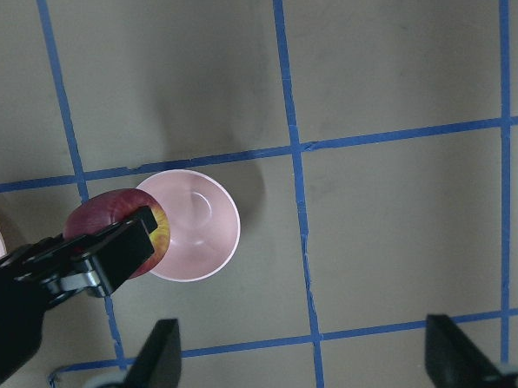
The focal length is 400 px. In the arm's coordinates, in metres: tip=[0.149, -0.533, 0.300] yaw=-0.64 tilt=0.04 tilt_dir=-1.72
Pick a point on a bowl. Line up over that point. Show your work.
Bowl: pixel (202, 210)
Spot straight below the gripper: (277, 194)
Error right in the picture ~ -0.086 m
Error up in the picture ~ -0.017 m
Picture right, in the arm's axes = (cos(yaw), sin(yaw)) = (cos(-0.64), sin(-0.64)) = (0.802, -0.597)
Picture up, in the arm's axes = (-sin(yaw), cos(yaw)) = (0.597, 0.802)
Move = error right * picture right + error up * picture up = -0.086 * (0.802, -0.597) + (-0.017) * (0.597, 0.802) = (-0.079, 0.038) m
New position = tip + move = (0.149, -0.533) + (-0.079, 0.038) = (0.070, -0.495) m
Distance to move = sqrt((-0.079)**2 + 0.038**2) = 0.088 m
Lined up before moving (within 0.02 m)? 0.088 >= 0.02, so no
